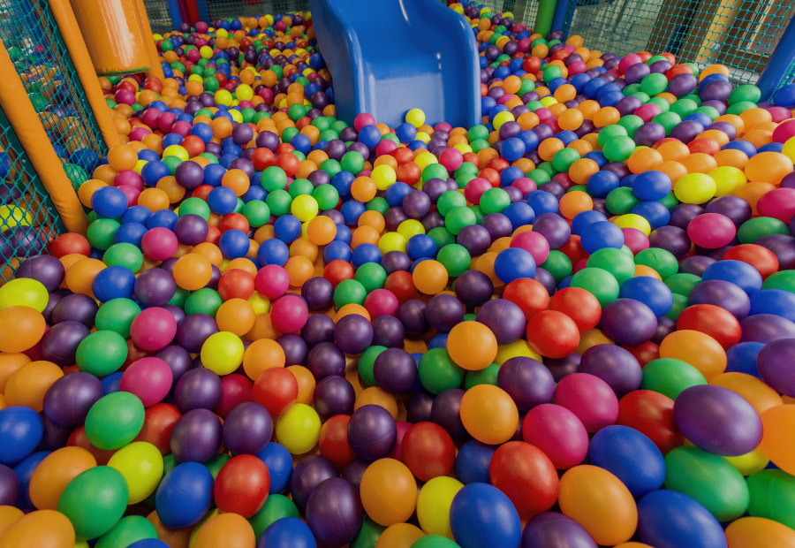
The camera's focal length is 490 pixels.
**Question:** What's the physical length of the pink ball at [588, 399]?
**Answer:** about 0.065 meters

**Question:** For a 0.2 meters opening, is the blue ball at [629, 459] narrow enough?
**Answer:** yes

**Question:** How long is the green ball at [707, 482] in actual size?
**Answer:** about 0.079 meters

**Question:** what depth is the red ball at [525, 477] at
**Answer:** about 0.414 meters

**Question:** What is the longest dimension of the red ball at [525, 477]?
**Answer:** about 0.068 meters

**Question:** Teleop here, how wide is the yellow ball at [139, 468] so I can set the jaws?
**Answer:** about 0.058 meters

